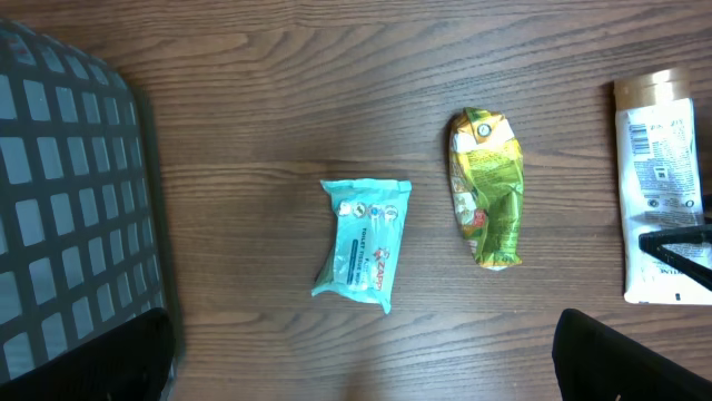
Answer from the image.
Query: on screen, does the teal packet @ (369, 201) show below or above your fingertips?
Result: above
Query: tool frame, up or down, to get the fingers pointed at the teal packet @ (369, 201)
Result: down
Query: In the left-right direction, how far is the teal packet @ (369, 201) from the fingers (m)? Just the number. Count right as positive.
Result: +0.012
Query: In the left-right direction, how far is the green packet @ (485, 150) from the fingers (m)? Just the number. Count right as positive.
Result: +0.104
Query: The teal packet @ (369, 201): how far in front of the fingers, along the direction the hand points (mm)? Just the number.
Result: 236
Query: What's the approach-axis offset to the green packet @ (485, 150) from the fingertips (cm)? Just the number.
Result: 21.0
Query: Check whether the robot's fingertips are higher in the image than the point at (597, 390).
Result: yes
